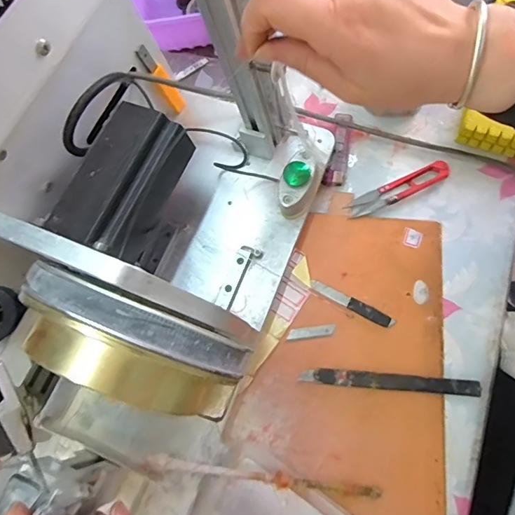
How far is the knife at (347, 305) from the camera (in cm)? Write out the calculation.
Edge pixels: (310, 282), (392, 325)
Real span across the line of sight ≈ 7.9 cm
Span in pixels = √((392 − 310)² + (325 − 282)²) = 93 px
Focal length ≈ 440 px
Distance from the camera = focal length × real span / span in pixels = 440 × 7.9 / 93 = 37.4 cm
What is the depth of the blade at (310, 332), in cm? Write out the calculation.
Edge pixels: (286, 336), (335, 330)
Real span across the line of sight ≈ 4.1 cm
Span in pixels = √((335 − 286)² + (336 − 330)²) = 49 px
Distance from the camera = focal length × real span / span in pixels = 440 × 4.1 / 49 = 36.8 cm
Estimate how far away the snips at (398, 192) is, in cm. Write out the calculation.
Edge pixels: (348, 213), (449, 167)
Real span across the line of sight ≈ 10.3 cm
Span in pixels = √((449 − 348)² + (213 − 167)²) = 111 px
Distance from the camera = focal length × real span / span in pixels = 440 × 10.3 / 111 = 40.8 cm
